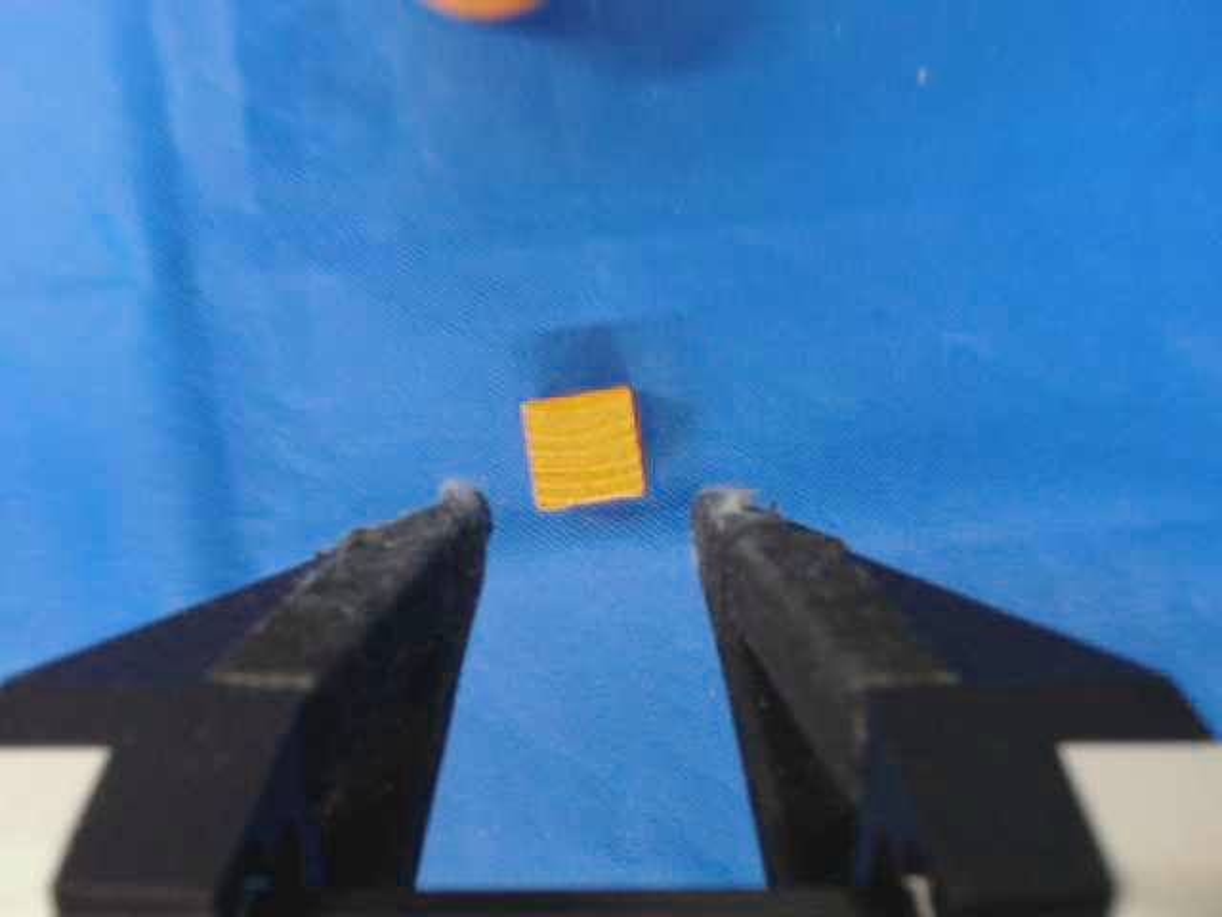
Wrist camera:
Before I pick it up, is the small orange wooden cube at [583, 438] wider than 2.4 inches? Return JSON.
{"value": false}
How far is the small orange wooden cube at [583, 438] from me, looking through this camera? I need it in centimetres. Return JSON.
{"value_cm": 27.7}
